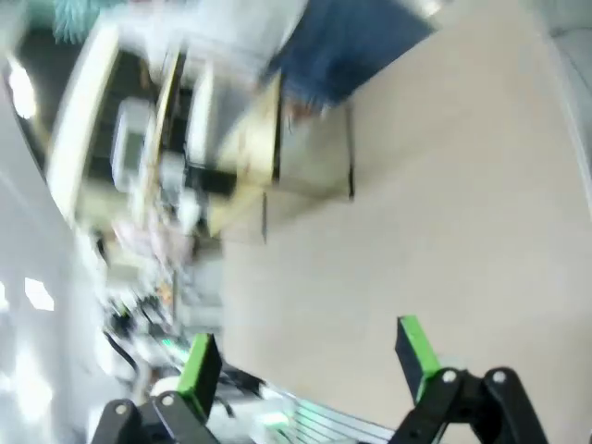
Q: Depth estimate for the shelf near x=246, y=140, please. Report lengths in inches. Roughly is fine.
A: 26in
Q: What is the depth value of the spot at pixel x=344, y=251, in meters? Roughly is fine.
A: 0.60m
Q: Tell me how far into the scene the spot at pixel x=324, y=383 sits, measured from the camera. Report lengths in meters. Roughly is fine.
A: 0.61m
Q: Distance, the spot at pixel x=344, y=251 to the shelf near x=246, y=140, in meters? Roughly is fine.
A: 0.30m
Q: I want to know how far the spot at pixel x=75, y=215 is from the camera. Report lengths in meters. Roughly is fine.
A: 5.18m
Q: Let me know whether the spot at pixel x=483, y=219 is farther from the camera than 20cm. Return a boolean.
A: True
